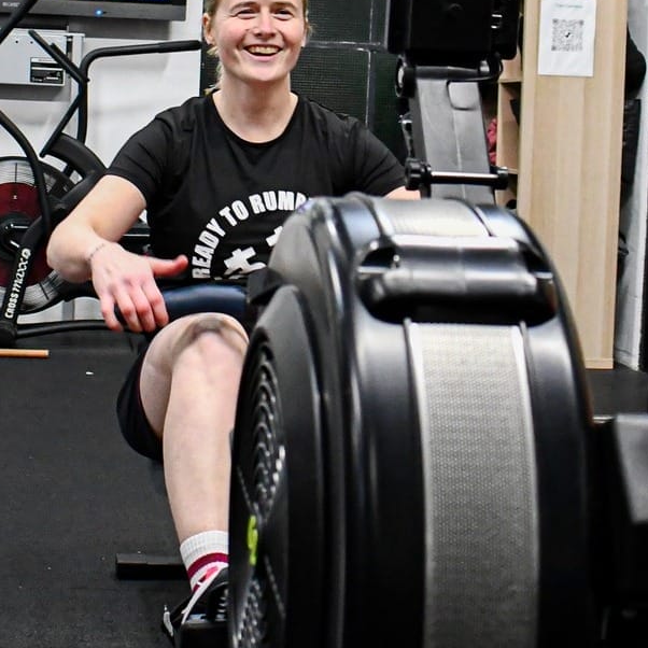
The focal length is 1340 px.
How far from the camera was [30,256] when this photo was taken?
4.35 m

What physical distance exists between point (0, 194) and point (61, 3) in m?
0.76

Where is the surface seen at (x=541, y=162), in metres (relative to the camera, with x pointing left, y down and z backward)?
(-0.71, -0.53, -4.35)

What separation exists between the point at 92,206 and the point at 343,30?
3404 mm

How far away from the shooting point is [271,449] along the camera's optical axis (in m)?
0.97

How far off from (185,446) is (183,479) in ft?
0.14

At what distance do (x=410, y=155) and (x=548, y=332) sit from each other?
0.37m

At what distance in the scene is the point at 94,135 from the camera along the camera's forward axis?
4.92 meters

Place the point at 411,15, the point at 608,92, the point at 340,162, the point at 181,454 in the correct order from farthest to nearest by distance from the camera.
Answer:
the point at 608,92, the point at 340,162, the point at 181,454, the point at 411,15

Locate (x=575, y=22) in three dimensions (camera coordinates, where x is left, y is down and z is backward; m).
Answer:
(-0.81, -0.98, -4.31)

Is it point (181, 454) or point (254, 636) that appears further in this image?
point (181, 454)

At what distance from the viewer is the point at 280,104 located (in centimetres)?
192

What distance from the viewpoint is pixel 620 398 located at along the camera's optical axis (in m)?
3.86

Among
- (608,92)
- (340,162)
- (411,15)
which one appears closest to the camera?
(411,15)

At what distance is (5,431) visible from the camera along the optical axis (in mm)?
3237

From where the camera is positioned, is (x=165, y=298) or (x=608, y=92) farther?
(x=608, y=92)

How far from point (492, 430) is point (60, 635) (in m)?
1.22

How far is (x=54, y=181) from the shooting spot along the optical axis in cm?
446

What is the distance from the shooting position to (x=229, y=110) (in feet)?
6.26

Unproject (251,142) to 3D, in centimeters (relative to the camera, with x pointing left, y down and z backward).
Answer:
(10, -25, -189)

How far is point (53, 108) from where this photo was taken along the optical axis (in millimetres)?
4908

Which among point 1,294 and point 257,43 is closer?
point 257,43

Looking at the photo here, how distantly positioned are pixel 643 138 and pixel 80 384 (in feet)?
6.62
